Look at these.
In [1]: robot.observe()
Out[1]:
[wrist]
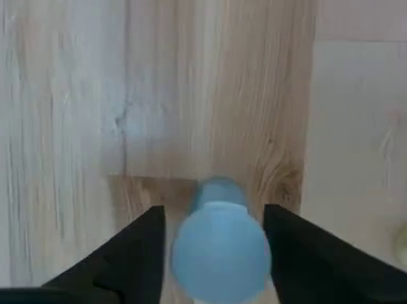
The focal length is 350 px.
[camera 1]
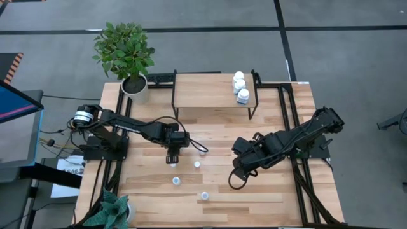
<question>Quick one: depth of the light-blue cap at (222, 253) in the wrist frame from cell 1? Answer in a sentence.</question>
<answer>The camera is separated from the light-blue cap at (222, 253) in the wrist frame from cell 1 by 87 millimeters.</answer>
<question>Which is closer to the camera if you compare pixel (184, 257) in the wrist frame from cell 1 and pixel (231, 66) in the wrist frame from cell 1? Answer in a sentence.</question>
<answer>Weighing pixel (184, 257) in the wrist frame from cell 1 against pixel (231, 66) in the wrist frame from cell 1 for camera distance, the nearer is pixel (184, 257) in the wrist frame from cell 1.</answer>
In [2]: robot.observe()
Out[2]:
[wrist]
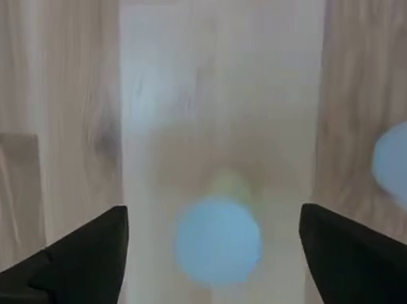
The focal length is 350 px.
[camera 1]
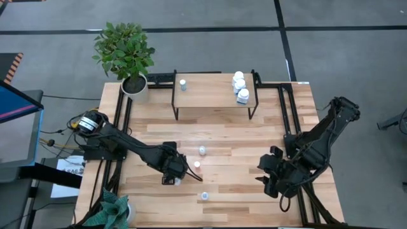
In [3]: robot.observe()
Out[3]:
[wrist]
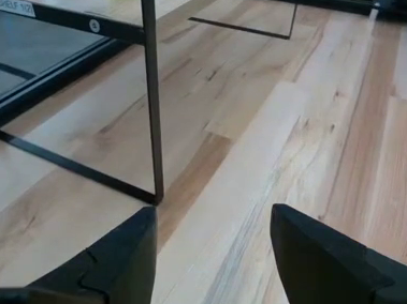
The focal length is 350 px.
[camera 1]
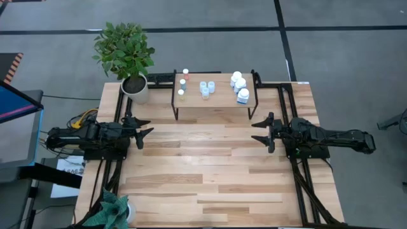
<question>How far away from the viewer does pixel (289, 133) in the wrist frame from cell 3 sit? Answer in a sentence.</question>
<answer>Looking through the camera, pixel (289, 133) in the wrist frame from cell 3 is about 372 millimeters away.</answer>
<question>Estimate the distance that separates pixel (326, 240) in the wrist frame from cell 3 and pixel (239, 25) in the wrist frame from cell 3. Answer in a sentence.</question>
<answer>The vector from pixel (326, 240) in the wrist frame from cell 3 to pixel (239, 25) in the wrist frame from cell 3 has a length of 581 millimeters.</answer>
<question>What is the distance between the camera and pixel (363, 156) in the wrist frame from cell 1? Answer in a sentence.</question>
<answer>Along the camera's viewing axis, pixel (363, 156) in the wrist frame from cell 1 is 147 millimeters out.</answer>
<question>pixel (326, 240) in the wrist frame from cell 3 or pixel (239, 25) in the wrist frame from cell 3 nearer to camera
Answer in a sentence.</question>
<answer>Looking at pixel (326, 240) in the wrist frame from cell 3 and pixel (239, 25) in the wrist frame from cell 3, what sits nearer the lens is pixel (326, 240) in the wrist frame from cell 3.</answer>
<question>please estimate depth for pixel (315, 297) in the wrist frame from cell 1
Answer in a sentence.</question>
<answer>The z-distance from the camera to pixel (315, 297) in the wrist frame from cell 1 is 74 millimeters.</answer>
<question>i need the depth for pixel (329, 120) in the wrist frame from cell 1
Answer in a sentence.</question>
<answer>The depth of pixel (329, 120) in the wrist frame from cell 1 is 146 millimeters.</answer>
